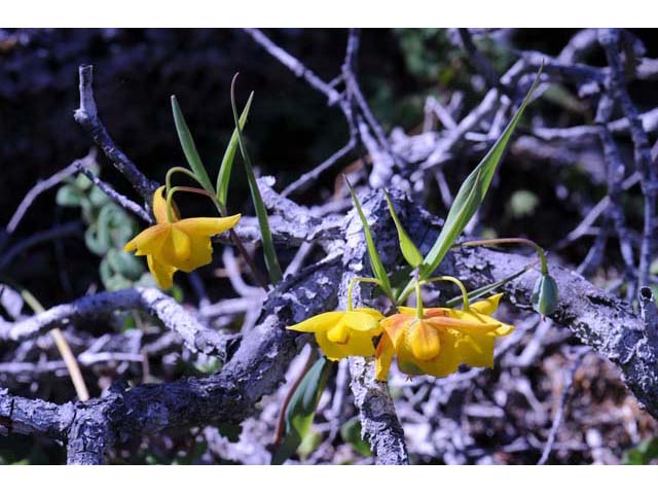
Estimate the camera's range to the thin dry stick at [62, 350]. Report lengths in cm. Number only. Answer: 63.4
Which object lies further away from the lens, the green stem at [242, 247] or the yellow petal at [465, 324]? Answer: green stem
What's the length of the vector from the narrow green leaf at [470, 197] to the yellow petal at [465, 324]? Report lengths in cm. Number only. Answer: 5.8
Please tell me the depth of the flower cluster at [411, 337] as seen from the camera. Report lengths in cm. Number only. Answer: 43.7
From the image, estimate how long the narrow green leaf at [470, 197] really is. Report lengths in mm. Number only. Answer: 108
